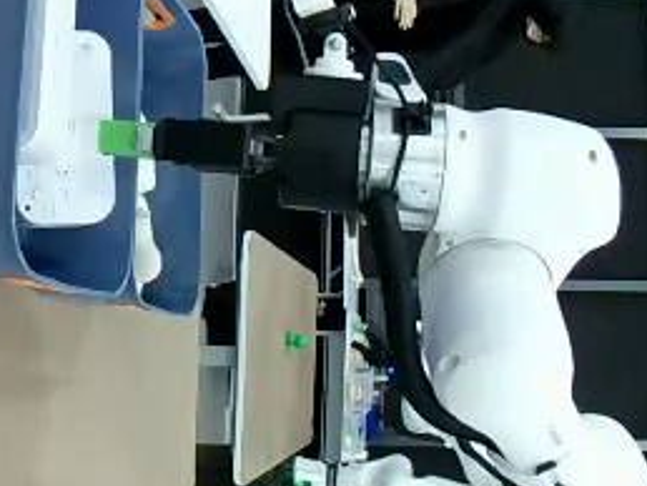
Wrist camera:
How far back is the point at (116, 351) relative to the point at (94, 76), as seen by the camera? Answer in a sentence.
My estimate is 26.9 centimetres.
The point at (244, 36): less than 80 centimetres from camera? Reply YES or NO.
NO
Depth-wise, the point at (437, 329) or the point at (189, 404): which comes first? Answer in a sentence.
That would be the point at (437, 329).
